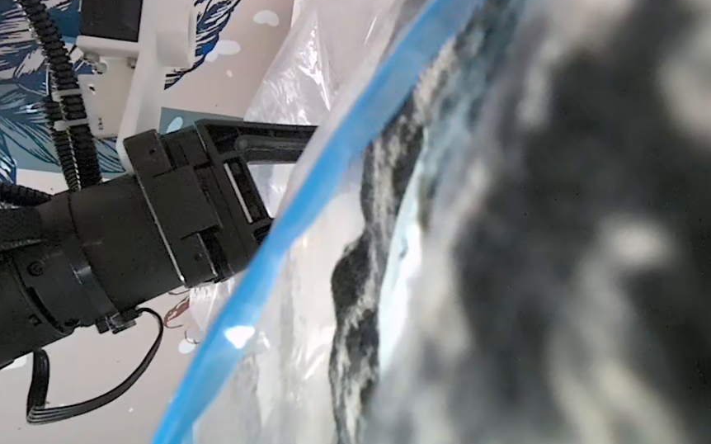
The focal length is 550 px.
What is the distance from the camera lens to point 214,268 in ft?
0.78

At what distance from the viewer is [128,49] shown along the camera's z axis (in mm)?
274

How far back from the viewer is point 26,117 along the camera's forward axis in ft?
2.10

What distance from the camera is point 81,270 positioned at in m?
0.24

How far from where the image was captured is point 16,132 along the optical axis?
2.107ft

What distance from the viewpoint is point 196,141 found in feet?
0.81

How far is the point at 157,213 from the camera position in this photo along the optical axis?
0.23 metres

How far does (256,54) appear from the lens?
0.68 metres
